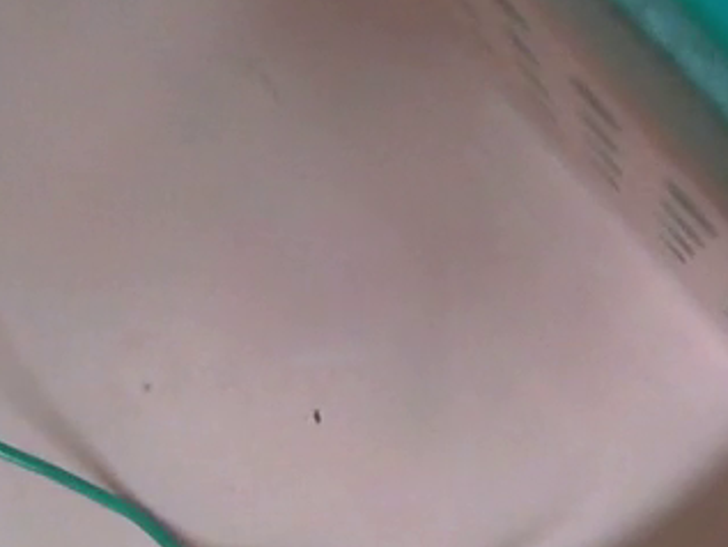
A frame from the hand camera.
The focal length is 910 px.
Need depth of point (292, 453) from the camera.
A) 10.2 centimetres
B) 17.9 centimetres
B) 17.9 centimetres
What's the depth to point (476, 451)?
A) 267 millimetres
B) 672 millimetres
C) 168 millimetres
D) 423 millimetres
C) 168 millimetres
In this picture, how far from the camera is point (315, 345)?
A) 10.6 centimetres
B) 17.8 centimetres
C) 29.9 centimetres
B) 17.8 centimetres
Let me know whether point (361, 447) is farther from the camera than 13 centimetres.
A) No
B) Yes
B) Yes
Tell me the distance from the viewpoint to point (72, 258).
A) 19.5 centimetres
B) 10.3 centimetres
A) 19.5 centimetres
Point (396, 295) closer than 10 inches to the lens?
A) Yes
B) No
A) Yes
